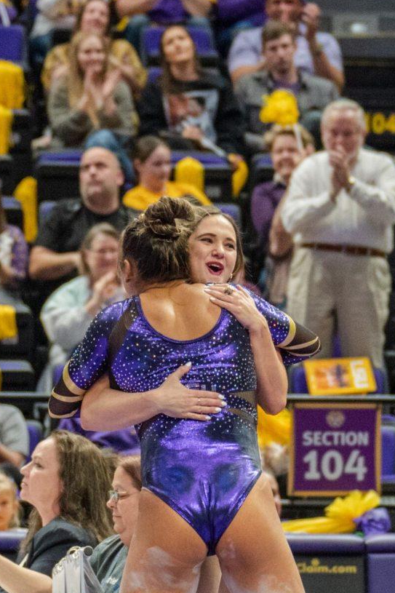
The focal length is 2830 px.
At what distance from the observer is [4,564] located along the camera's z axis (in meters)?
8.38

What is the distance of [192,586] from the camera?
708cm

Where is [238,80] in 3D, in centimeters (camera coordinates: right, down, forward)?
(27, -142, 1866)

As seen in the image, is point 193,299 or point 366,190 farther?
point 366,190

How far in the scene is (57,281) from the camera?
1600 centimetres

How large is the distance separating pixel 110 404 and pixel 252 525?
1.91 ft

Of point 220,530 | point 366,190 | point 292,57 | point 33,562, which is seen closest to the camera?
point 220,530

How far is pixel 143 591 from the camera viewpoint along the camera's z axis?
6971 mm

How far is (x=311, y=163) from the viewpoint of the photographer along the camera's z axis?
15628 mm

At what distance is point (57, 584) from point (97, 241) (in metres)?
6.43

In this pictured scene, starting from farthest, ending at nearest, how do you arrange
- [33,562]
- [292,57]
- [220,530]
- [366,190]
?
[292,57]
[366,190]
[33,562]
[220,530]

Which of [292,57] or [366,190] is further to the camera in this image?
[292,57]

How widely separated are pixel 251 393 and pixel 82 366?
1.49ft

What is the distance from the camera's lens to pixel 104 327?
7.42m

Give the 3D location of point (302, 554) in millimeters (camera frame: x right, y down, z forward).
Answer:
(366, 902, 9892)

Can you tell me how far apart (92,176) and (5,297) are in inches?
33.7

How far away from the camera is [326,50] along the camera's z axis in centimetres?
1944

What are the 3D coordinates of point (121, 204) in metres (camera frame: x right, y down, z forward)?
(-0.44, -0.53, 16.23)

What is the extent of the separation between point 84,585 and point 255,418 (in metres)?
0.95

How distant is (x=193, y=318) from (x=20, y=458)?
604cm

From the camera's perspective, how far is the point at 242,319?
7.37m

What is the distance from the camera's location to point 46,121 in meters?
19.4
